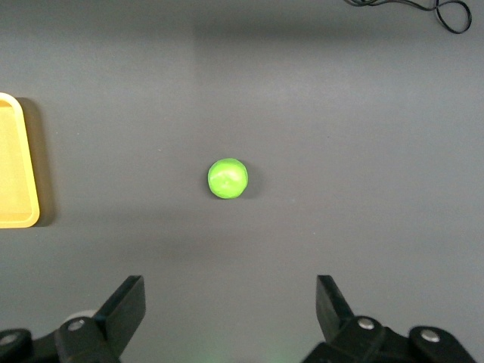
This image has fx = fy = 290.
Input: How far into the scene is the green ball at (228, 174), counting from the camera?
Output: 20.9 inches
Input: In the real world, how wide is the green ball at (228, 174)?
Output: 2.9 inches
